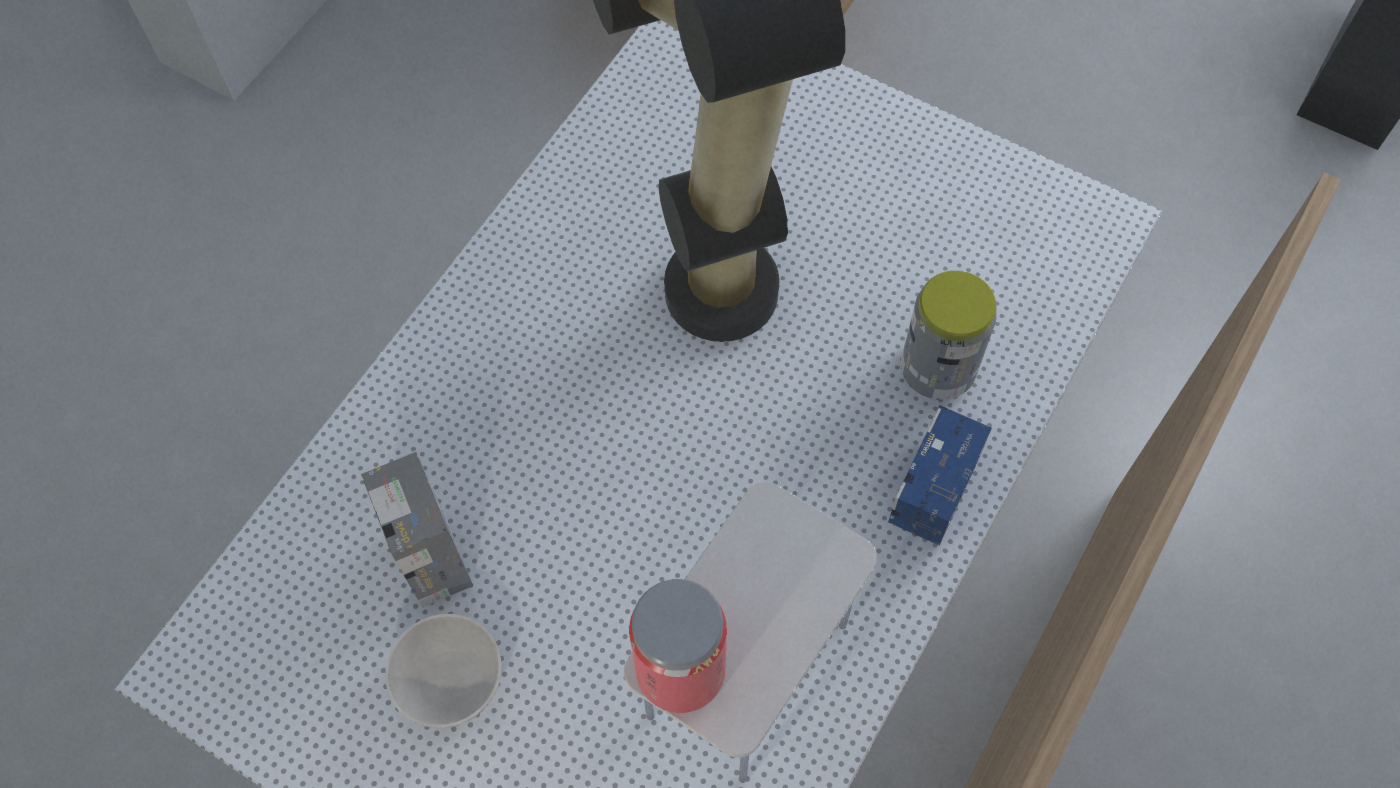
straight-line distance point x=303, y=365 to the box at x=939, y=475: 1.40m
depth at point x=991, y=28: 2.87m
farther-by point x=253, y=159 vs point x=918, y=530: 1.17m
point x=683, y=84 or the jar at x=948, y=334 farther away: point x=683, y=84
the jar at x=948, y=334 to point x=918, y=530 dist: 0.22m
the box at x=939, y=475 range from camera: 1.54m
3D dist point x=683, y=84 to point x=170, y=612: 1.23m
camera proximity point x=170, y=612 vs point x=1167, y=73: point x=170, y=612
